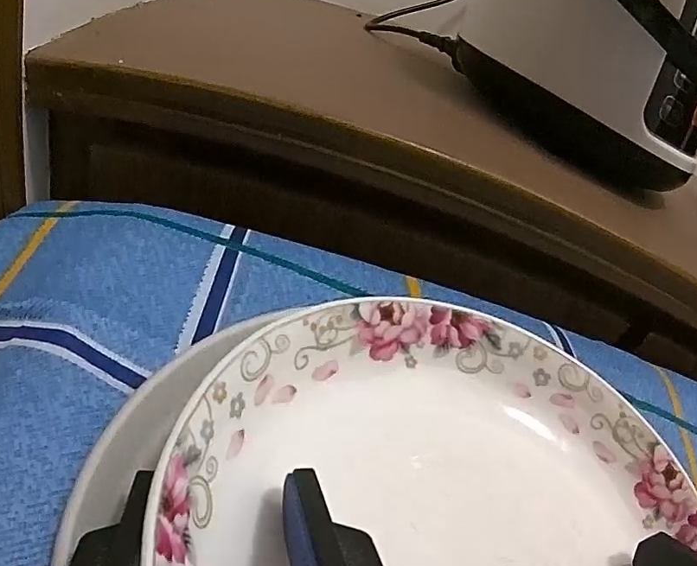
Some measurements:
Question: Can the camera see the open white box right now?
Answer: no

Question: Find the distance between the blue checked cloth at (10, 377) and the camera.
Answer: around 5.1 inches

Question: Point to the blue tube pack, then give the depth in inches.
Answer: not in view

